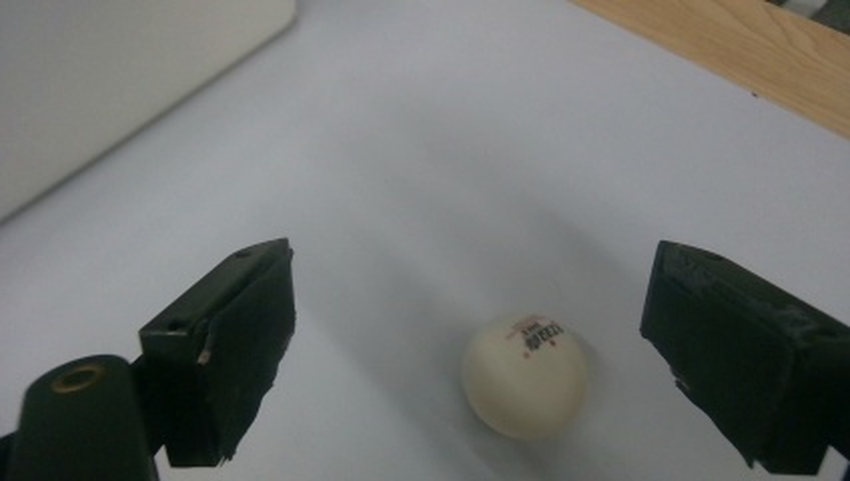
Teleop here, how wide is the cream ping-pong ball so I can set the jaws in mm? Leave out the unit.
37
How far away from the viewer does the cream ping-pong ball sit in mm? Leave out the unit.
128
